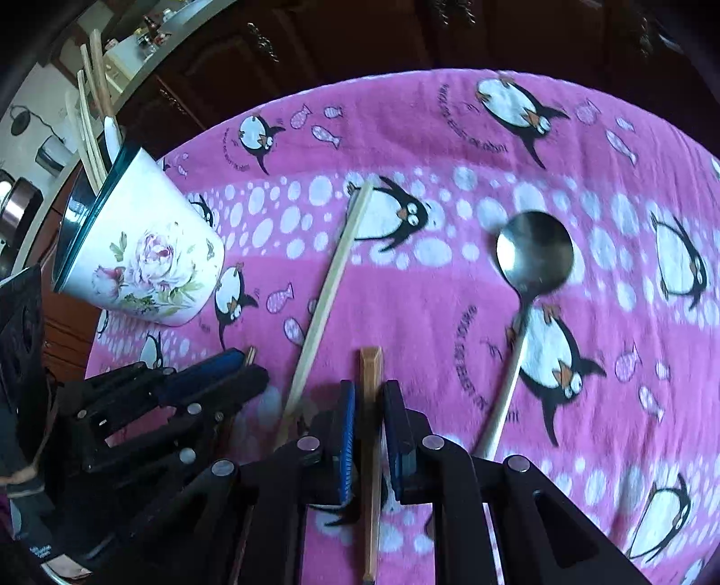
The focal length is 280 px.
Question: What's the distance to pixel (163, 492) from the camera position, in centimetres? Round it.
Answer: 6

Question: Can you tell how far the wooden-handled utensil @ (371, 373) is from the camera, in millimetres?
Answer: 122

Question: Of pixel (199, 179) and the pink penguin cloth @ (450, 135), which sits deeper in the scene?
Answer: pixel (199, 179)

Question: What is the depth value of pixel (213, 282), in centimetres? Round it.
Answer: 19

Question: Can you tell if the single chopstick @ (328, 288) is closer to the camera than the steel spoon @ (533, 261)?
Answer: no

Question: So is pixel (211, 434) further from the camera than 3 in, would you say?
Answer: yes

